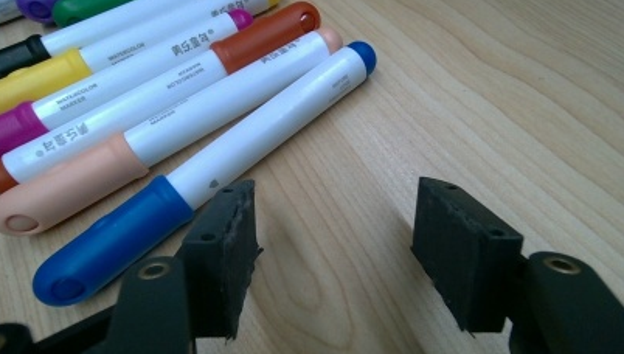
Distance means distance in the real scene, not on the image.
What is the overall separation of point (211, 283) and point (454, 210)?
0.172ft

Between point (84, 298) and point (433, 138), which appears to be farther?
point (433, 138)

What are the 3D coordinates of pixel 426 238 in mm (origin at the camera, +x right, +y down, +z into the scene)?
(29, 16, 86)

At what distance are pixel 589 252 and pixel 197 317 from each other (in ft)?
0.381

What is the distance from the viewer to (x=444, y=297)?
0.253 feet

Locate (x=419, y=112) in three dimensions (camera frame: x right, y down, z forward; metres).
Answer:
(0.042, -0.025, 0.132)

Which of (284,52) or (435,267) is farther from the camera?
(284,52)

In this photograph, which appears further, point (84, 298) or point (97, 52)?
point (97, 52)

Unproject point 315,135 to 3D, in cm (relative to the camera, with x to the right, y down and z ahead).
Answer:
(0.1, -1.6, 12.9)

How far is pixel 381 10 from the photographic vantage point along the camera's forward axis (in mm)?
159

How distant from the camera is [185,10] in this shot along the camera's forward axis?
0.469 feet

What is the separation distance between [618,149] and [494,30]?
6.9 cm

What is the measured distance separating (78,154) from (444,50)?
0.484 feet

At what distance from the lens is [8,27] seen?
0.537 feet

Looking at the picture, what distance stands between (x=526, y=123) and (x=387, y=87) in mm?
54

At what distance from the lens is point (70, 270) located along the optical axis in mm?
95

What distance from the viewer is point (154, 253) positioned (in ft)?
0.346

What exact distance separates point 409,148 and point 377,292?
53 mm

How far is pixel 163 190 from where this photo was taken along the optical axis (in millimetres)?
108

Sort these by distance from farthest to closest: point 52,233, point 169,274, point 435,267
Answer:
point 52,233 > point 435,267 > point 169,274

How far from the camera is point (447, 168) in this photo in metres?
0.120

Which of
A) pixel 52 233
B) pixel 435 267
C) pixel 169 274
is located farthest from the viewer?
pixel 52 233

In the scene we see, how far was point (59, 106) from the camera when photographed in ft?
0.397
